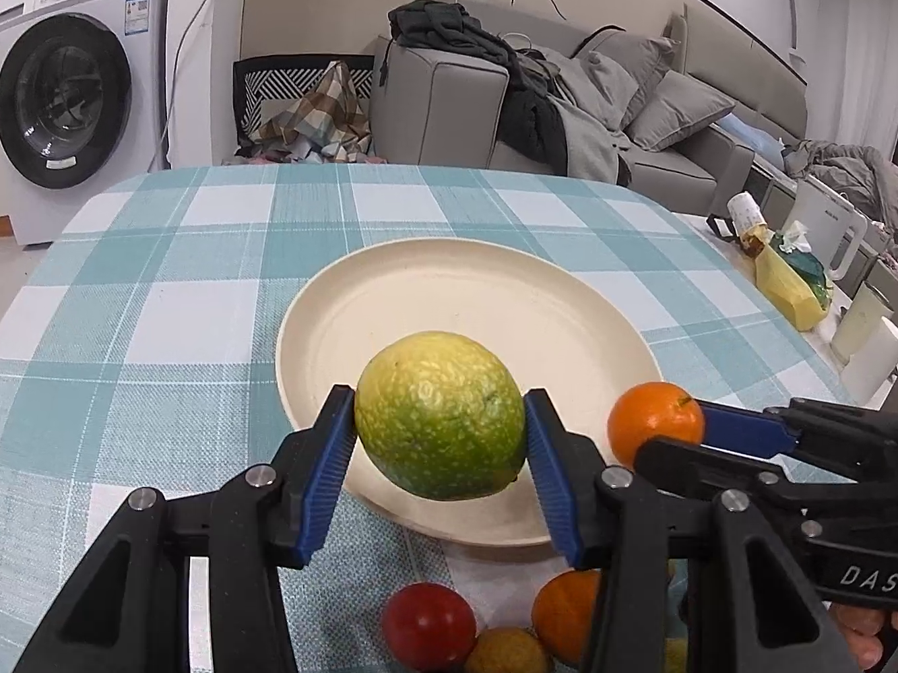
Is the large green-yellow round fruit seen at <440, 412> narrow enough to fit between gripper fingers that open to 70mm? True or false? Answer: True
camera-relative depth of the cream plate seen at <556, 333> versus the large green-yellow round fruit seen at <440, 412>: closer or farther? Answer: Farther
